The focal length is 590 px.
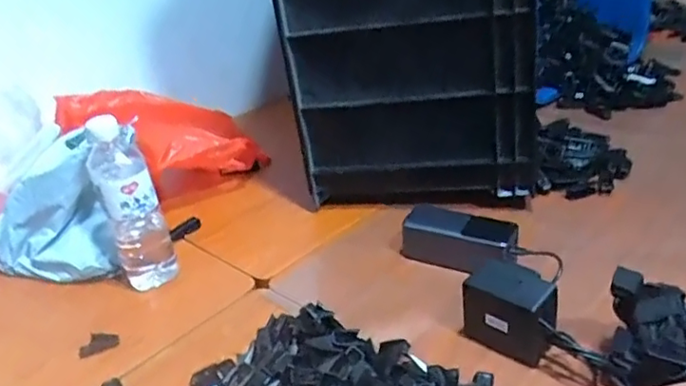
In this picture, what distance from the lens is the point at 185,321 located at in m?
0.672

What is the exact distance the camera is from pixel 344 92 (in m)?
0.834

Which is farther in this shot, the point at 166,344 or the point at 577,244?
the point at 577,244

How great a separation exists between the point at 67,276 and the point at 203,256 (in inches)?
6.64

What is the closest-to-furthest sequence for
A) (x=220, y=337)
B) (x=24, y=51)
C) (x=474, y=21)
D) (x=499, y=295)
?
(x=499, y=295)
(x=220, y=337)
(x=474, y=21)
(x=24, y=51)

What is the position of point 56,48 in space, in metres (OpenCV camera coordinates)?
(-0.707, -0.358, 1.456)

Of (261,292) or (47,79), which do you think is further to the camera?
(47,79)

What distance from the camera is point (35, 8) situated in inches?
55.12

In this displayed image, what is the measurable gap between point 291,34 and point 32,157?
0.386 metres

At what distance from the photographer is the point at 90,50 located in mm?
1454

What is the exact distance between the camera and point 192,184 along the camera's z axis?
3.327ft

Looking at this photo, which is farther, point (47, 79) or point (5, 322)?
point (47, 79)

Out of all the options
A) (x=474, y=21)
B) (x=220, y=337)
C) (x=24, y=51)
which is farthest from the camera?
(x=24, y=51)

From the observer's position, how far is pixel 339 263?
70.9cm

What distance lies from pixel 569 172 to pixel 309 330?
1.632ft

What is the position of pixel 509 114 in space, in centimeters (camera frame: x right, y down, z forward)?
(21.1, -9.9, 74.7)

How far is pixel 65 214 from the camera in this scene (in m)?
0.744

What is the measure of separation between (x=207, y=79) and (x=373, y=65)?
2.411 ft

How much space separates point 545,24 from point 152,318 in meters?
1.160

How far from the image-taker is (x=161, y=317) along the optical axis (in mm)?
684

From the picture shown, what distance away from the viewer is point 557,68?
128.1cm

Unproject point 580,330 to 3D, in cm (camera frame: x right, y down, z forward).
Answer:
(24.2, 14.0, 60.2)

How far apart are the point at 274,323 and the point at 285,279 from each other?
0.274 feet
